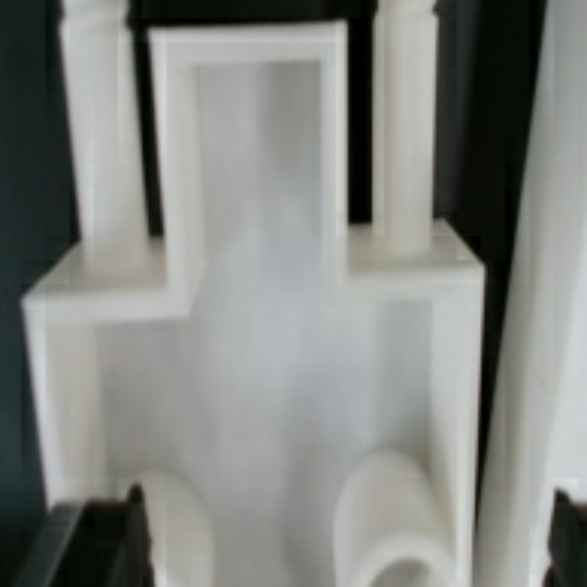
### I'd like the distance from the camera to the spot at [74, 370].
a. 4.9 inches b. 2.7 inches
a

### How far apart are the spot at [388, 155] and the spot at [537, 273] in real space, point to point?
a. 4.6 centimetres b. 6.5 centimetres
a

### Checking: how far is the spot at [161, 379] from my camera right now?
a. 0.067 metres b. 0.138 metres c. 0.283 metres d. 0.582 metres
b

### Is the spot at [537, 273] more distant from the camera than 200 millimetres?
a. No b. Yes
a

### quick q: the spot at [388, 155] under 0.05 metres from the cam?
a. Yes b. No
b

